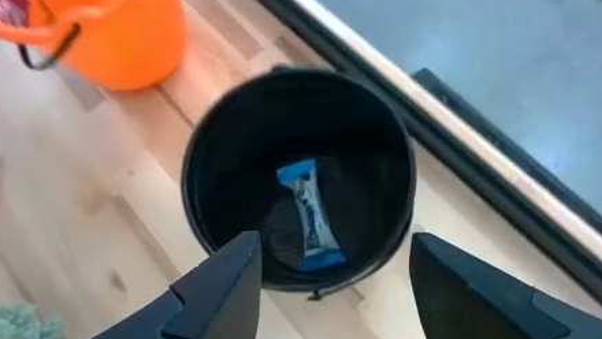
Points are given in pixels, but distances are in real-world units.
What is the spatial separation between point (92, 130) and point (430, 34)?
3.943ft

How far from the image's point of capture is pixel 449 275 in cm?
8.5

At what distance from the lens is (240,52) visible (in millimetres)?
454

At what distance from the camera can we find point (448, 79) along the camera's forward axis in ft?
4.39

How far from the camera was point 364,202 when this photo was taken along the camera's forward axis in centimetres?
36.0

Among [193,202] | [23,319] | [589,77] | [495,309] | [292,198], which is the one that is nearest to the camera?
[495,309]

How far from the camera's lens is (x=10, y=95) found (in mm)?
475

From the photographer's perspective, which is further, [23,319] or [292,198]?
[292,198]

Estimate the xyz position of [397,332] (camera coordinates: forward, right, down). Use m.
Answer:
(0.341, 0.075, 0.127)

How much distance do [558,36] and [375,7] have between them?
0.57m

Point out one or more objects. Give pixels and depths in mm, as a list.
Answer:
- black basket (212, 171): 313 mm

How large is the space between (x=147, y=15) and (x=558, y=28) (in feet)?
4.57

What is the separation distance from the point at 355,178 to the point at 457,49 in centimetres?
115.9

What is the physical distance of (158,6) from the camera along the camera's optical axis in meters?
0.36

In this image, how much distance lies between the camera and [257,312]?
98 millimetres

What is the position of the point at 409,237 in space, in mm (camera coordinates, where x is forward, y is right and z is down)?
(364, 90, 56)

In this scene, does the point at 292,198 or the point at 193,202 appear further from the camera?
the point at 292,198

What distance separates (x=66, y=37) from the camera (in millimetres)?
316
